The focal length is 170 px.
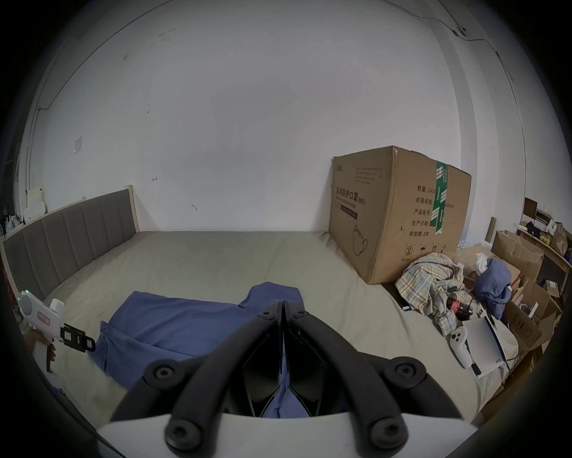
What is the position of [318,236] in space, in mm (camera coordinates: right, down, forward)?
(198, 45, 1019)

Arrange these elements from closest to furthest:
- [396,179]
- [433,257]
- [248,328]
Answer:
[248,328] → [396,179] → [433,257]

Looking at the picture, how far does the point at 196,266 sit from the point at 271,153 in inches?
29.76

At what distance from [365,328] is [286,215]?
83.0cm

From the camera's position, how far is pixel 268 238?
3.207 ft

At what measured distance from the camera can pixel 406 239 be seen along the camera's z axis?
505 millimetres

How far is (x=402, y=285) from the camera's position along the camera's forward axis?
1.540 ft

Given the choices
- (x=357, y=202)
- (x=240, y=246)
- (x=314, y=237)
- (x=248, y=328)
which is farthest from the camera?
(x=314, y=237)

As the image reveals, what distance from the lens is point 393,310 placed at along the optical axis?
42.2 centimetres

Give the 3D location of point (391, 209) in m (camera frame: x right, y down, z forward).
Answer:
(0.335, -0.064, 0.472)

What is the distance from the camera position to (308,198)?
1.068 metres

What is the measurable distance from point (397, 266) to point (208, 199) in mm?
1101

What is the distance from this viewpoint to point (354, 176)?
70.5 centimetres

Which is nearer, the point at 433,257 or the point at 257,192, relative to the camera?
the point at 433,257

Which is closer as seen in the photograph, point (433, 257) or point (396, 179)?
point (396, 179)

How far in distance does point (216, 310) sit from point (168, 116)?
1253 millimetres

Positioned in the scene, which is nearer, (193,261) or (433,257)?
(433,257)

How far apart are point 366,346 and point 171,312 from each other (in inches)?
21.20

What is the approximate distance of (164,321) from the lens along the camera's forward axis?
0.347 m

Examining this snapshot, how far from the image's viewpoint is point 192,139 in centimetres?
89.3

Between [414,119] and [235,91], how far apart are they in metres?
1.321

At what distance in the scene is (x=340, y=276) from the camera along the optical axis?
62.4 cm

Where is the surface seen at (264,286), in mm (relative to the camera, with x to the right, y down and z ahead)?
(-67, 174, 495)
